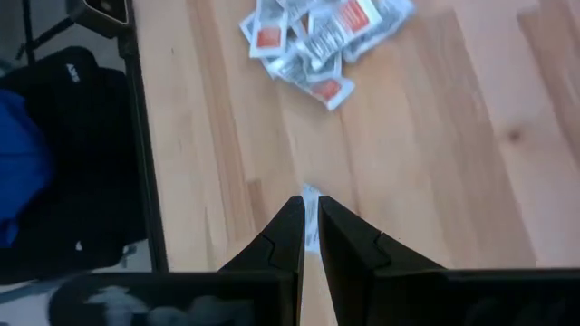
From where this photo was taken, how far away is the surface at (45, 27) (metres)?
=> The depth is 1.856 m.
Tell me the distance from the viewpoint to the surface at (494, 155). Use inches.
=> 7.1 in.
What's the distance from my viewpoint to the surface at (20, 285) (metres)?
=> The camera is 0.714 m from the surface at (20, 285).
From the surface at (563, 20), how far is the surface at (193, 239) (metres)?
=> Close to 0.303 m.
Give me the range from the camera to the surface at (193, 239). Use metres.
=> Roughly 0.261 m from the viewpoint.
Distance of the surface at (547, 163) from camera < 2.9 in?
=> No
